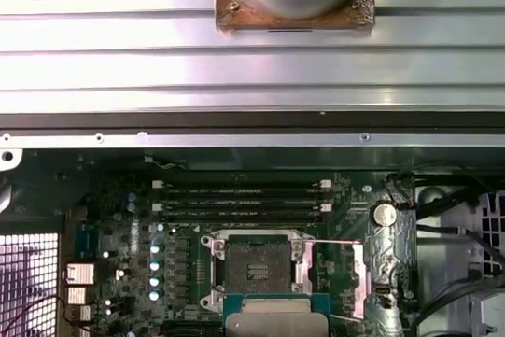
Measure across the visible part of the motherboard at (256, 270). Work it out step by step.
Actual size ≈ 28.5 cm
Edge pixels: (93, 273), (416, 268)
Size in pixels = √((416 − 93)² + (273 − 268)²) = 323 px
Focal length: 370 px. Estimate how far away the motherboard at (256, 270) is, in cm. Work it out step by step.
Depth = focal length × actual size / size in pixels = 370 × 28.5 / 323 = 32.6 cm
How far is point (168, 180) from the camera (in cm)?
33.8
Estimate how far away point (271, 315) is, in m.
0.152
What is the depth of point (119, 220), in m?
0.338
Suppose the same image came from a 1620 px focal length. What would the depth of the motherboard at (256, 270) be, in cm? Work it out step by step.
Depth = focal length × actual size / size in pixels = 1620 × 28.5 / 323 = 142.9 cm
